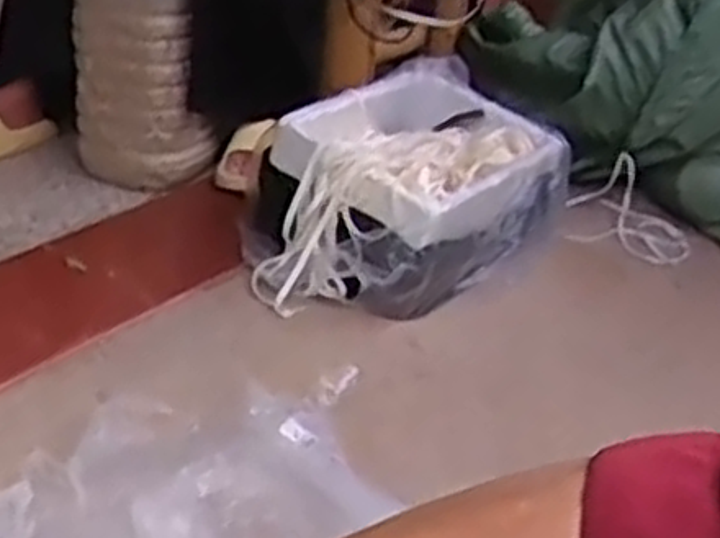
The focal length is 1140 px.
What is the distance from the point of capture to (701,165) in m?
1.684

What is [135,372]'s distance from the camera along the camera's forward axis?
1201 millimetres

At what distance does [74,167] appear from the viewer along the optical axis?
1558mm

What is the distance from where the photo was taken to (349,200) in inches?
52.36

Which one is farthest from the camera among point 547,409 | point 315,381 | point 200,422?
point 547,409

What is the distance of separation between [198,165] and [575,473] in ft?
4.149

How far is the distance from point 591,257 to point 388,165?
38.3cm

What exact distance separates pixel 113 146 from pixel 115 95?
6.8 centimetres

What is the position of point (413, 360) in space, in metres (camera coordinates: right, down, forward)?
(0.060, 0.103, 1.293)

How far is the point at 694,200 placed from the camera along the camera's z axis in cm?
172.9

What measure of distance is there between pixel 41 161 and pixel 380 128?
0.469 meters

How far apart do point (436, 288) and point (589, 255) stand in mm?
313

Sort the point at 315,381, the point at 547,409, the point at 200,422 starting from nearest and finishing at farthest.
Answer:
the point at 200,422, the point at 315,381, the point at 547,409

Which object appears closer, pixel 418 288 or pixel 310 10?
pixel 418 288

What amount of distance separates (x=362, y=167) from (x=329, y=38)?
280 mm

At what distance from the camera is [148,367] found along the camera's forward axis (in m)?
1.212

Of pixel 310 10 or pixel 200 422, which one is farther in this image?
pixel 310 10

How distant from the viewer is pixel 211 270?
1.374 m

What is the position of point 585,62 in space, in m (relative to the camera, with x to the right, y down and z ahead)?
(0.312, -0.286, 1.616)

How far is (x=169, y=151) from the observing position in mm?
1473

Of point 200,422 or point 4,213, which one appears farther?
point 4,213

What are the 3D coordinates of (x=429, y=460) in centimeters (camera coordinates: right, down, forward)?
(7.5, 20.6, 123.1)

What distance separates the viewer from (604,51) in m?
1.585
